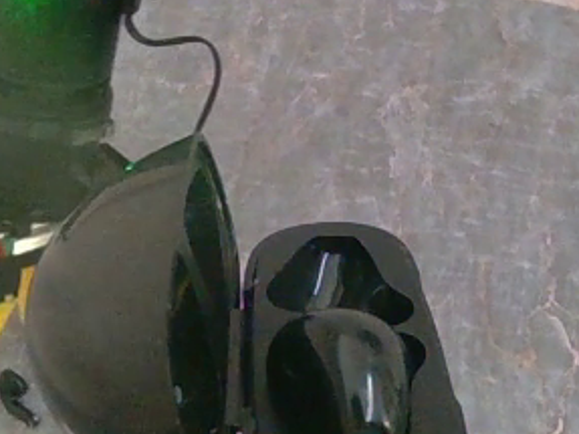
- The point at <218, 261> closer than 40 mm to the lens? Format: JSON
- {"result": false}
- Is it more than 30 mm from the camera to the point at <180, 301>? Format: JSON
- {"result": true}
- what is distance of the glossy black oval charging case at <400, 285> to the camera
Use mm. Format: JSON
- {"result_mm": 94}
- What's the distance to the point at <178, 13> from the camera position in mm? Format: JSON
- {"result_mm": 647}
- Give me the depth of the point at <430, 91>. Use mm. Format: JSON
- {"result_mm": 566}
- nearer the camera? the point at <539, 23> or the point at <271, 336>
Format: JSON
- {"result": "point at <271, 336>"}
